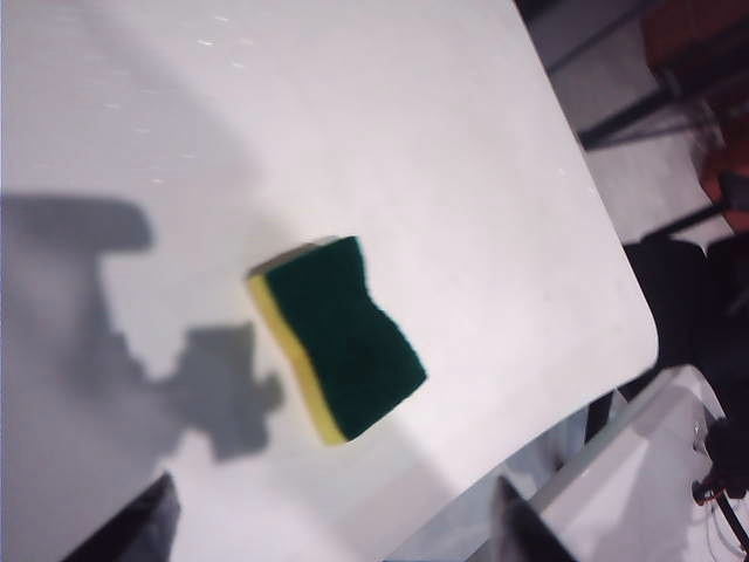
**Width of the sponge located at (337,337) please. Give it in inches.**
Roughly 2.5 inches.

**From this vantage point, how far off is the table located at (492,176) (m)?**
Somewhere near 0.457 metres.

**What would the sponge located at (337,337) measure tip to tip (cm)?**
Estimated 11.2 centimetres.

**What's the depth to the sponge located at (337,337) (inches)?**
About 11.7 inches.

